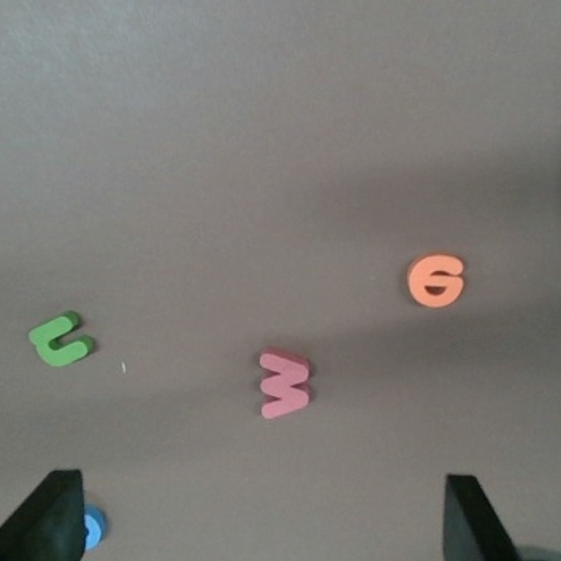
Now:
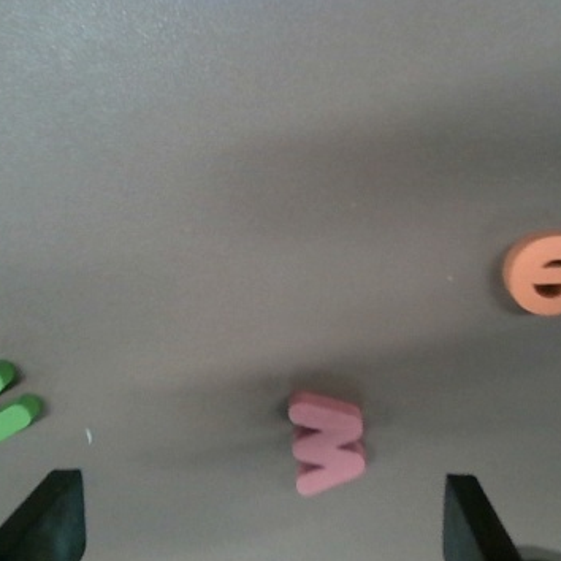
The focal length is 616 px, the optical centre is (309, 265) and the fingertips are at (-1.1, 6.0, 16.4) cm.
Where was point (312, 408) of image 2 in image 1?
[276, 357]
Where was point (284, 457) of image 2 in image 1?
[254, 390]
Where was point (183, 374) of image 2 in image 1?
[191, 330]
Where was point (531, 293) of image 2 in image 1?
[423, 292]
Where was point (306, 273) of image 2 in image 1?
[278, 268]
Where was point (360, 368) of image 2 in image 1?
[309, 334]
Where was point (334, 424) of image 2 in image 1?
[289, 370]
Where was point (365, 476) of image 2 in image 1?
[308, 407]
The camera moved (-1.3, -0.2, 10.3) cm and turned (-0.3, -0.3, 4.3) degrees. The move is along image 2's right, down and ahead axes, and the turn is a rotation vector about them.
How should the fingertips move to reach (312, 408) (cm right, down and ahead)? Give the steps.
Match in image 1: (276, 357)
Lens distortion: small
Without the rotation = (276, 357) rotated by (0.3, 0.3, -4.3) degrees = (286, 356)
Parallax in y = 356 - 408 = -52 px
Pixels from centre = 356 - 265 = 91 px
Depth = (focal length × move down - pixels from centre × move ahead) / parallax = (616 × (-0.2) - 91 × 10.3) / (-52) = (-123.2 - 937.3) / (-52) = -1060.5 / (-52) = 20.4 cm
Right of the camera = (x - centre x) × depth / focal length = (312 - 309) × 20.4 / 616 = 0.1 cm
Down from the camera = (y - centre y) × depth / focal length = (408 - 265) × 20.4 / 616 = 4.7 cm
Offset = (right, down, depth) - fingertips = (0.1, 4.7, 20.4) - (-1.1, 6.0, 16.4) = (1.2, -1.3, 4.0) cm
Would closing now pinch that exact spot? no
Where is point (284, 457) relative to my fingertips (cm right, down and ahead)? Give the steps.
Match in image 1: (254, 390)
Lens distortion: small
Without the rotation = (254, 390) rotated by (0.3, 0.3, -4.3) degrees = (267, 390)
Parallax in y = 390 - 457 = -67 px
Pixels from centre = 390 - 265 = 125 px
Depth = (focal length × move down - pixels from centre × move ahead) / parallax = (616 × (-0.2) - 125 × 10.3) / (-67) = (-123.2 - 1287.5) / (-67) = -1410.7 / (-67) = 21.1 cm
Right of the camera = (x - centre x) × depth / focal length = (284 - 309) × 21.1 / 616 = -0.9 cm
Down from the camera = (y - centre y) × depth / focal length = (457 - 265) × 21.1 / 616 = 6.6 cm
Offset = (right, down, depth) - fingertips = (-0.9, 6.6, 21.1) - (-1.1, 6.0, 16.4) = (0.2, 0.6, 4.7) cm
Would closing now pinch that exact spot? no
